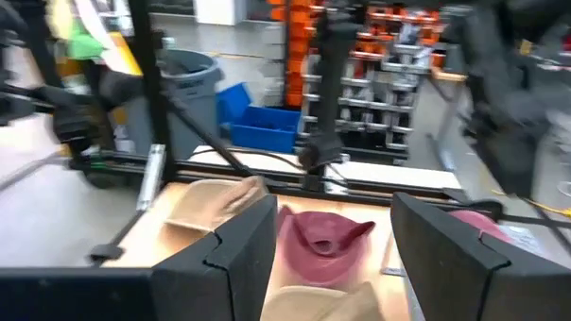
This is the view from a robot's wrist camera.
fingertips to the tan hat @ column 299, row 303 ... Left by 1.8 cm / down by 32.5 cm / forward by 25.8 cm
